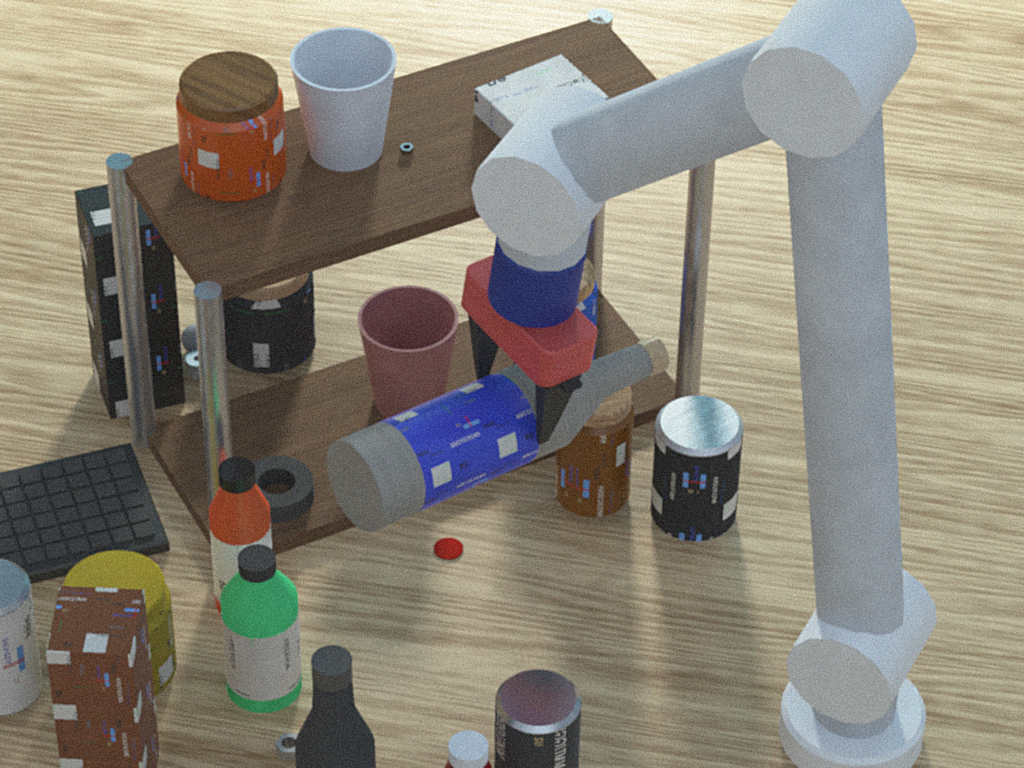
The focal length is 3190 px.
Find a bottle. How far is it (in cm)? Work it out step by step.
Location: (261, 634)
Edges: (222, 630), (299, 626)
Span in the image = sqrt((299 - 222)^2 + (630 - 626)^2) = 77 px
Physical span ≈ 6.1 cm
Depth = focal length * physical span / span in the image = 3190 * 6.1 / 77 = 252.7 cm
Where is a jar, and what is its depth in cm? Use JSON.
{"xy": [598, 460], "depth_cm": 269.8}
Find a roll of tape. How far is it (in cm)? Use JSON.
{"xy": [289, 477], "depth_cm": 274.5}
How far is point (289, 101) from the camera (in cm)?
317.9
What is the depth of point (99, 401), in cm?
285.3
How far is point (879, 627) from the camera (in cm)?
244.4
